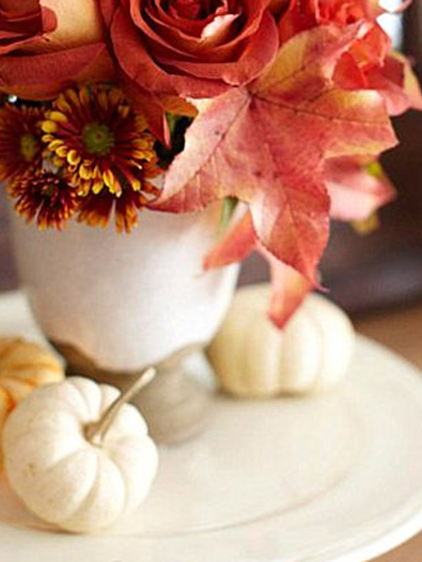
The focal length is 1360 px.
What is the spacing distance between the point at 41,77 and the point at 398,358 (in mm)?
369

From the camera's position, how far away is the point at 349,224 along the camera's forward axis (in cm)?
104

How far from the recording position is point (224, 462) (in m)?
0.78

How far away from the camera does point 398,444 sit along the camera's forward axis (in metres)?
0.78

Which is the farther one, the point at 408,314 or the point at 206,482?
the point at 408,314

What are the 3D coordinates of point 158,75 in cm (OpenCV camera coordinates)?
(-2, -9, 60)

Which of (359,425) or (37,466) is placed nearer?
(37,466)

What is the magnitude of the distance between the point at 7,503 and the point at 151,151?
214 millimetres

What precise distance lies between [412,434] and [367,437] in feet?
0.09

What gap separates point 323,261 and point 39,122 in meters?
0.45

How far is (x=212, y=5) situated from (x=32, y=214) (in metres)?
0.13

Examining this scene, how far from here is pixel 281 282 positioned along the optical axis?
744 millimetres

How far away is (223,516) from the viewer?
72 centimetres

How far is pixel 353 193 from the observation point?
2.50 ft

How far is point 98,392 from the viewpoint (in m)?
0.70

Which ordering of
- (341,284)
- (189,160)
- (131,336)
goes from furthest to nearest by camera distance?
(341,284)
(131,336)
(189,160)

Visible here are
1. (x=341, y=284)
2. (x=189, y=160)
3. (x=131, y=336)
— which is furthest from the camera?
(x=341, y=284)

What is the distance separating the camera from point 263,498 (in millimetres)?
736

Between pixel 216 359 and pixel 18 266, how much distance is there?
0.52ft

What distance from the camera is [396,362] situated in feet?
2.88

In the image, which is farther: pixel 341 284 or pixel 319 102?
pixel 341 284

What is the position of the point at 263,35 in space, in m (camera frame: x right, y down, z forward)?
(0.02, -0.11, 0.61)

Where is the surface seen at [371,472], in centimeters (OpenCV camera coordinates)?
(9, 10, 75)
